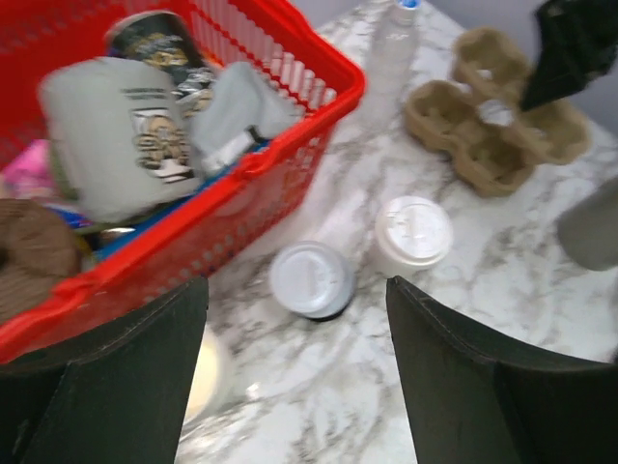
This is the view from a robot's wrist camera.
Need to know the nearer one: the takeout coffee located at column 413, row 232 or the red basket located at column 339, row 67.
The red basket is nearer.

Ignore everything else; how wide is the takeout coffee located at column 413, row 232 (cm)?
About 9.0 cm.

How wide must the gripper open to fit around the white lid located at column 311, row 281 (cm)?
Around 11.1 cm across.

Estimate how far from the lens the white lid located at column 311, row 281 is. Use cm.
Somewhere near 47.6 cm.

